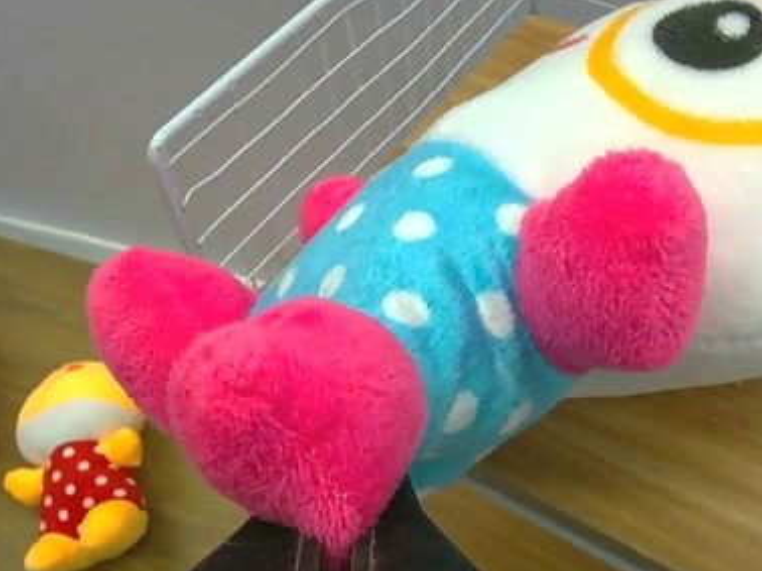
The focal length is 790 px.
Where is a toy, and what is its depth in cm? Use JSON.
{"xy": [81, 424], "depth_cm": 63.9}
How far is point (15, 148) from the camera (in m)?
0.80
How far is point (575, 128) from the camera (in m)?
0.14
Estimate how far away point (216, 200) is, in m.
0.22
